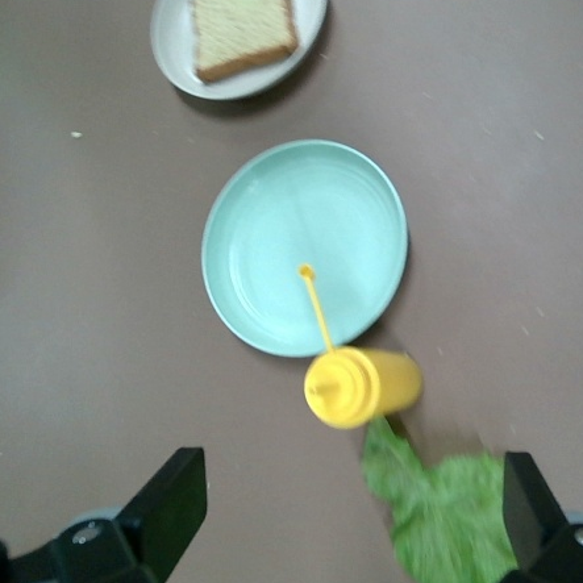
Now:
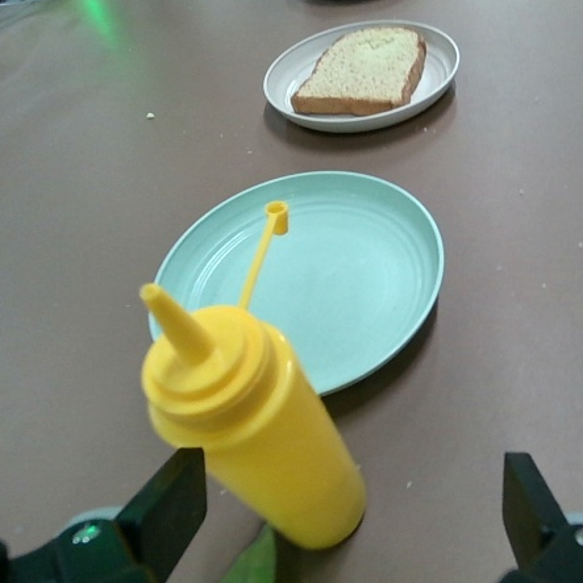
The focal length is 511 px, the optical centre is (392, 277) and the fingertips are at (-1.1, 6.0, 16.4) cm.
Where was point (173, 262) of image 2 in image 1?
[208, 274]
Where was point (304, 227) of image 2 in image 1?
[281, 198]
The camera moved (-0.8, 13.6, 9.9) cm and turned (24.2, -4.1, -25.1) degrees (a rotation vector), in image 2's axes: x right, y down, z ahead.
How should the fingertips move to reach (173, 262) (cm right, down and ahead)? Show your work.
In image 1: (208, 274)
Lens distortion: small
Without the rotation = (208, 274) rotated by (-24.2, 4.1, 25.1) degrees = (210, 416)
Disparity in y = 416 − 262 = 154 px
Pixels from centre = 416 − 277 = 139 px
Depth = (focal length × move down − pixels from centre × move ahead) / disparity = (511 × 13.6 − 139 × 9.9) / 154 = (6949.6 − 1376.1) / 154 = 5573.5 / 154 = 36.2 cm
Right of the camera = (x − centre x) × depth / focal length = (173 − 392) × 36.2 / 511 = -15.5 cm
Down from the camera = (y − centre y) × depth / focal length = (262 − 277) × 36.2 / 511 = -1.1 cm
Offset = (right, down, depth) − fingertips = (-15.5, -1.1, 36.2) − (-1.1, 6.0, 16.4) = (-14.4, -7.1, 19.8) cm
Would closing now pinch that exact spot? no
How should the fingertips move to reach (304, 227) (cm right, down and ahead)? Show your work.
In image 1: (281, 198)
Lens distortion: small
Without the rotation = (281, 198) rotated by (-24.2, 4.1, 25.1) degrees = (314, 378)
Disparity in y = 378 − 227 = 151 px
Pixels from centre = 378 − 277 = 101 px
Depth = (focal length × move down − pixels from centre × move ahead) / disparity = (511 × 13.6 − 101 × 9.9) / 151 = (6949.6 − 999.9) / 151 = 5949.7 / 151 = 39.4 cm
Right of the camera = (x − centre x) × depth / focal length = (304 − 392) × 39.4 / 511 = -6.8 cm
Down from the camera = (y − centre y) × depth / focal length = (227 − 277) × 39.4 / 511 = -3.9 cm
Offset = (right, down, depth) − fingertips = (-6.8, -3.9, 39.4) − (-1.1, 6.0, 16.4) = (-5.7, -9.9, 23.0) cm
Would closing now pinch that exact spot? no
